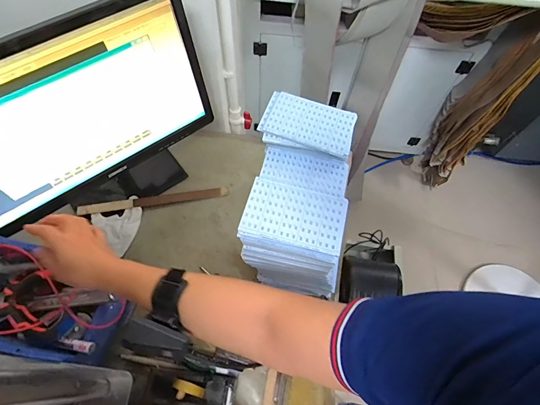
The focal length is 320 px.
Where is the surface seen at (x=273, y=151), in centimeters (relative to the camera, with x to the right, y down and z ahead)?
(0.6, -8.2, 51.8)

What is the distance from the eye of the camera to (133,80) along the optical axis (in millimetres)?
535

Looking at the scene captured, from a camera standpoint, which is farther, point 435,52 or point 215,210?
point 435,52

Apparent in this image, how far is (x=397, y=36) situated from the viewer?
815 mm

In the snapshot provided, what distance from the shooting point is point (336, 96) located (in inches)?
51.85

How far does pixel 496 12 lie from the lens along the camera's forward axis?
0.802 metres

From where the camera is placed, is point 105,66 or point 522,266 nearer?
point 105,66

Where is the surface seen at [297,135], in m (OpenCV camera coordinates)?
(0.042, -0.102, 0.492)

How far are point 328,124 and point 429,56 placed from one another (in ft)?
2.782

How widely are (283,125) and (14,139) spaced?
401 mm

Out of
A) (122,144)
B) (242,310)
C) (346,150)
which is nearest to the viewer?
(242,310)

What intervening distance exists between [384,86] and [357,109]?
0.376 feet

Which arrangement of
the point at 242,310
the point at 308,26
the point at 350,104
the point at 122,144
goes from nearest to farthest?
1. the point at 242,310
2. the point at 122,144
3. the point at 308,26
4. the point at 350,104

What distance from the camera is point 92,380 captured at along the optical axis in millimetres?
446

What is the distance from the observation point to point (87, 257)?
40.5 centimetres

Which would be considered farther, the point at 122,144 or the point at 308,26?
the point at 308,26

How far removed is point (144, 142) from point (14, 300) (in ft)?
1.076

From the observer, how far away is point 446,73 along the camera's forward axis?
115.1 centimetres

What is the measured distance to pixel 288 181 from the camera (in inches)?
19.29

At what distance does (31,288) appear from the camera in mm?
518

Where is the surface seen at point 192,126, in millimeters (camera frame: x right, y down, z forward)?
(-162, -158, 670)

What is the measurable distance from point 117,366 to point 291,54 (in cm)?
103.9

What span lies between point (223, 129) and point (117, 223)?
0.355m
